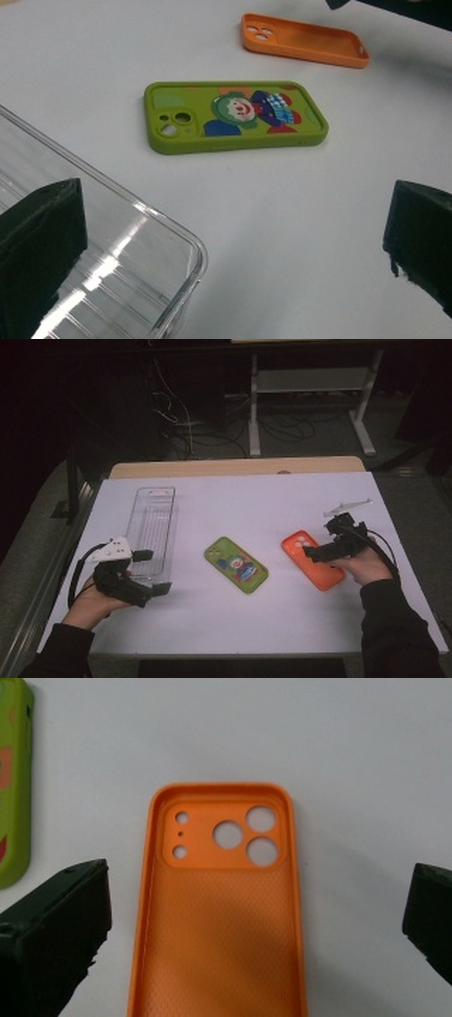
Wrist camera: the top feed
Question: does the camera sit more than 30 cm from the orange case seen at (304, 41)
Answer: yes

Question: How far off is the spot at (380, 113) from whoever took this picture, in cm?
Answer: 31.6 cm from the camera.

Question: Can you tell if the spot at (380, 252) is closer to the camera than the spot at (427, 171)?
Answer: yes

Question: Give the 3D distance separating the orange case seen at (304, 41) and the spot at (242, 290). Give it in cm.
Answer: 31.8 cm or so.

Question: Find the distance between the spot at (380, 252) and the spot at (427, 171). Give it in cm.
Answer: They're about 10.8 cm apart.

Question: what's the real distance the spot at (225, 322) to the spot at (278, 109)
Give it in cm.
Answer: Estimated: 17.9 cm.

